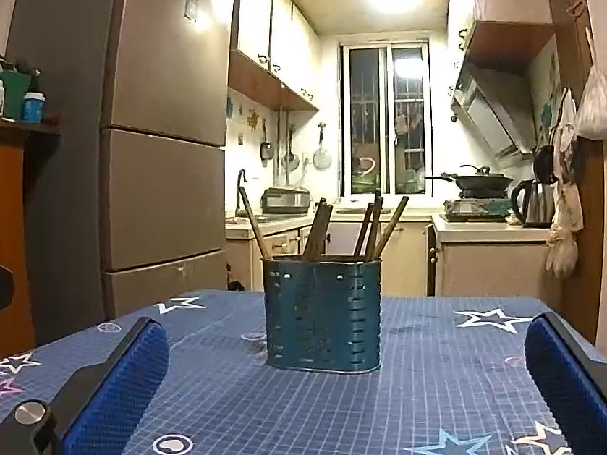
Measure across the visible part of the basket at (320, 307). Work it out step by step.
Actual size: about 14.0 cm
Edges: (265, 314), (379, 314)
Size in pixels = 379 - 265 = 114 px
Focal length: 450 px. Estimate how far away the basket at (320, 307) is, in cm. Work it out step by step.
Distance = focal length * actual size / size in pixels = 450 * 14.0 / 114 = 55.3 cm
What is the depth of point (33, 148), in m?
1.04
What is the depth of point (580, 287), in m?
1.45
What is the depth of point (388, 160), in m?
3.79
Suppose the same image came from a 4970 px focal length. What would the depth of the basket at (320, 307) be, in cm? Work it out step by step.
Distance = focal length * actual size / size in pixels = 4970 * 14.0 / 114 = 610.4 cm
